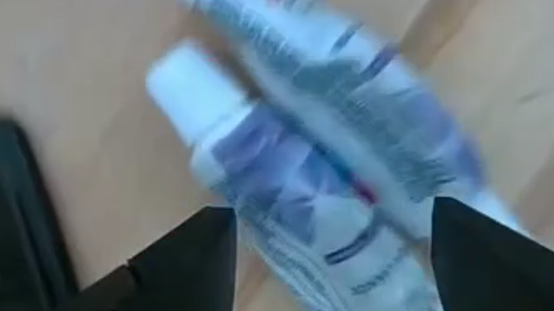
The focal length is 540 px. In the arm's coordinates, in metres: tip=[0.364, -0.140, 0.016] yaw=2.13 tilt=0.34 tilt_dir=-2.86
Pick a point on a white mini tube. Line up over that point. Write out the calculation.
White mini tube: at (349, 268)
Going straight down, the gripper lands at: (328, 212)
Error right in the picture: about 0.005 m
Error up in the picture: about -0.013 m
Picture right, in the arm's axes = (cos(yaw), sin(yaw)) = (cos(2.13), sin(2.13)) = (-0.531, 0.848)
Picture up, in the arm's axes = (-sin(yaw), cos(yaw)) = (-0.848, -0.531)
Move = error right * picture right + error up * picture up = 0.005 * (-0.531, 0.848) + (-0.013) * (-0.848, -0.531) = (0.008, 0.011) m
Target = tip + move = (0.364, -0.140) + (0.008, 0.011) = (0.372, -0.129) m
Length of the move = sqrt(0.008^2 + 0.011^2) = 0.014 m
Lined up already (within 0.02 m)? 0.014 < 0.02, so yes
